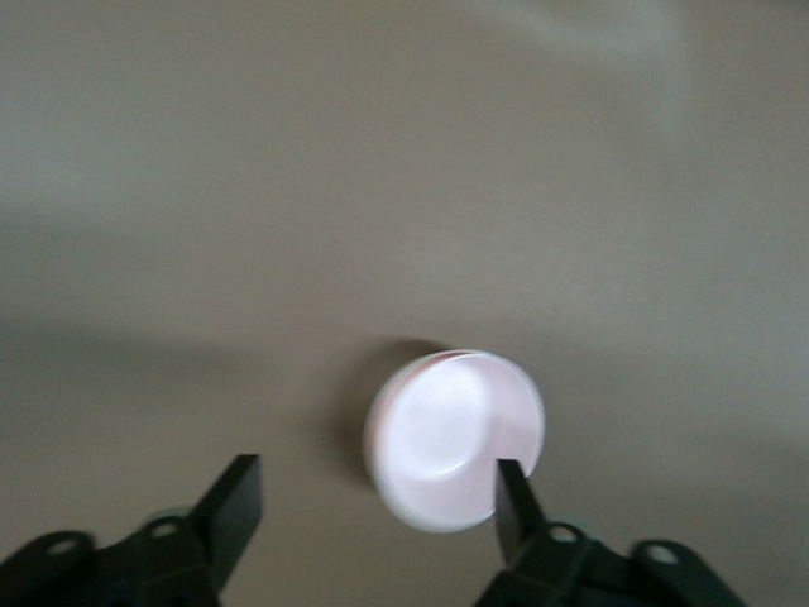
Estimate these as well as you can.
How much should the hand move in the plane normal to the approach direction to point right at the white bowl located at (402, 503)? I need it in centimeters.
0.6 right and 8.2 down
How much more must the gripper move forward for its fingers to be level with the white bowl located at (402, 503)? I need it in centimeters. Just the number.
15.7
